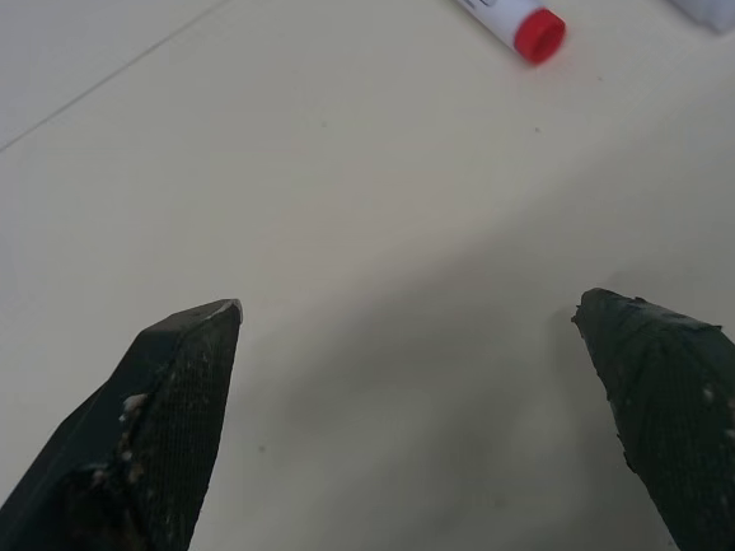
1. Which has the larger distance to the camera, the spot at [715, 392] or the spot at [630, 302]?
the spot at [630, 302]
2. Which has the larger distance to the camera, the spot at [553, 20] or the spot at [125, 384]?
the spot at [553, 20]
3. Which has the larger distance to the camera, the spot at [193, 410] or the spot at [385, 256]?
the spot at [385, 256]
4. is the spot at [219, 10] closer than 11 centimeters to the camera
no
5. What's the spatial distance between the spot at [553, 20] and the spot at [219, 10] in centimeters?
around 15.8 centimeters
